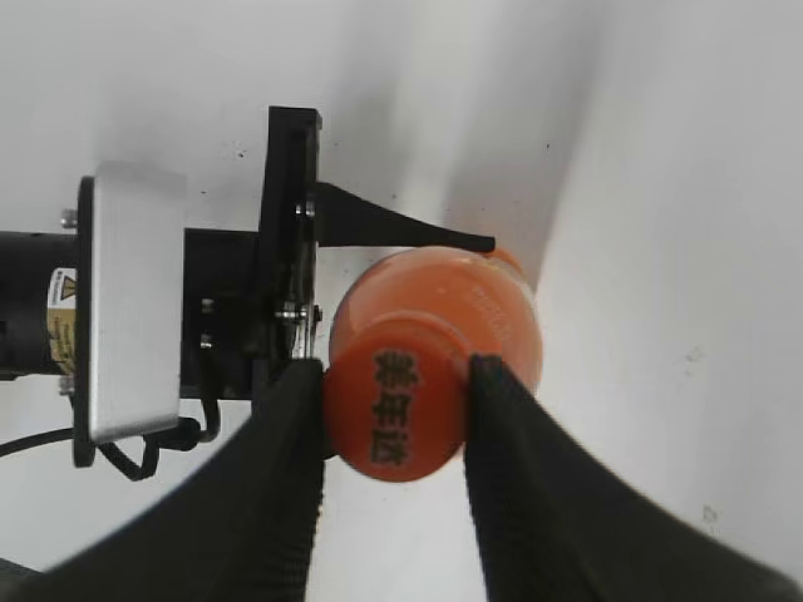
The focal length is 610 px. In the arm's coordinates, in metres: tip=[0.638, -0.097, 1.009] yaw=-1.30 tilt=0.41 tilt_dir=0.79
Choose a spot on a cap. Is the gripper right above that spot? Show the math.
Cap: at (395, 411)
Where the gripper would land: (398, 406)
Error right in the picture ≈ 0.000 m
Error up in the picture ≈ 0.001 m
Picture right, in the arm's axes = (cos(yaw), sin(yaw)) = (cos(-1.30), sin(-1.30)) = (0.267, -0.964)
Picture up, in the arm's axes = (-sin(yaw), cos(yaw)) = (0.964, 0.267)
Move = error right × picture right + error up × picture up = 0.000 × (0.267, -0.964) + 0.001 × (0.964, 0.267) = (0.001, 0.000) m
Goal = tip + move = (0.638, -0.097) + (0.001, 0.000) = (0.639, -0.097) m
Length of the move = √(0.001² + 0.000²) = 0.001 m
Lined up (within 0.02 m)? 0.001 < 0.02, so yes
